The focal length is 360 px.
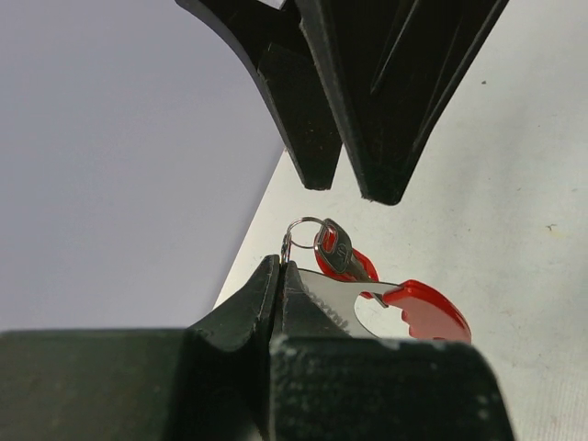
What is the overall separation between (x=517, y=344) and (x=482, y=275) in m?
0.083

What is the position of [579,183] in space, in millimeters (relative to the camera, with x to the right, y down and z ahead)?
(304, -44, 378)

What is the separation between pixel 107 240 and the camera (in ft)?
2.172

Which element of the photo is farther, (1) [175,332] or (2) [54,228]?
(2) [54,228]

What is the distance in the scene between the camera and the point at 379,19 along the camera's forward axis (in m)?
0.100

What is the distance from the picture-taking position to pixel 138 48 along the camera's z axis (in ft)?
2.199

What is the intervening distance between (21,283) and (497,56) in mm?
828

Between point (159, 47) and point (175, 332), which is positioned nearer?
point (175, 332)

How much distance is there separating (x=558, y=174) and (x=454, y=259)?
146 mm

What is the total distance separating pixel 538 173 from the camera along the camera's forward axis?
41.3 cm

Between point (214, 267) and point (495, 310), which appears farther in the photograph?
point (214, 267)

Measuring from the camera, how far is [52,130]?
23.54 inches

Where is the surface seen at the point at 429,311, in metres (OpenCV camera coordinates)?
(0.063, 0.040, 0.166)

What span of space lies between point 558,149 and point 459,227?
13.7 cm

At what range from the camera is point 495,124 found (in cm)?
48.2

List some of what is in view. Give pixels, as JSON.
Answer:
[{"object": "small wire ring", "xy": [302, 231]}]

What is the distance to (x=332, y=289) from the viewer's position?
15.5 cm

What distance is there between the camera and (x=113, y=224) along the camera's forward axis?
666 millimetres
